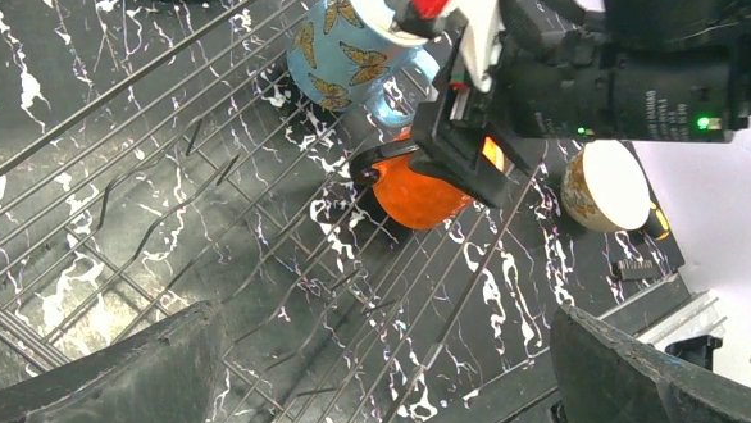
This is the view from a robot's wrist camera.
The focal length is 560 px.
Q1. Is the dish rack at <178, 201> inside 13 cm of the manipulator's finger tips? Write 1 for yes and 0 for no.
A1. 0

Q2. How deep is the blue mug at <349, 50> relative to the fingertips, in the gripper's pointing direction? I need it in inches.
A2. Around 12.0 in to go.

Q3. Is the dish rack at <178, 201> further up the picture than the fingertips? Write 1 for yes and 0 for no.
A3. 1.

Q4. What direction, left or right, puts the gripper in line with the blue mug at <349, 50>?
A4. That's left.

